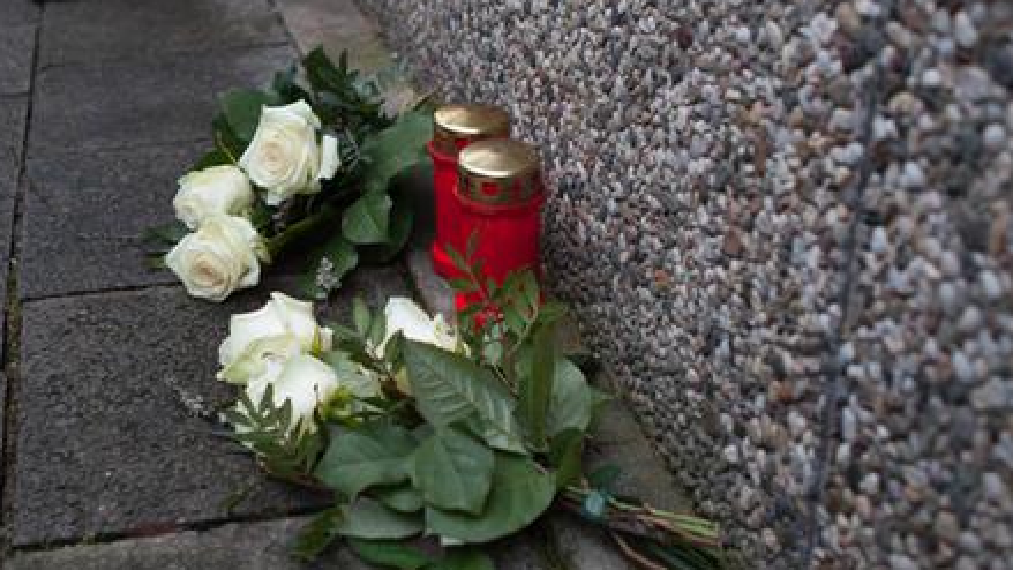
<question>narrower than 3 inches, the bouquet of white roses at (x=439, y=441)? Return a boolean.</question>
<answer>False</answer>
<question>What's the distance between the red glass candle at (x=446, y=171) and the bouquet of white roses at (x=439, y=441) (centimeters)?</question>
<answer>28 centimeters.</answer>
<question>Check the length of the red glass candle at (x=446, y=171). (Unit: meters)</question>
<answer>0.13 meters.</answer>
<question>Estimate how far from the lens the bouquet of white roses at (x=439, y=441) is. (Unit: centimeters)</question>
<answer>121 centimeters.</answer>
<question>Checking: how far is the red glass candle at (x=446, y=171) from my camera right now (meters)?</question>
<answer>1.43 meters.</answer>
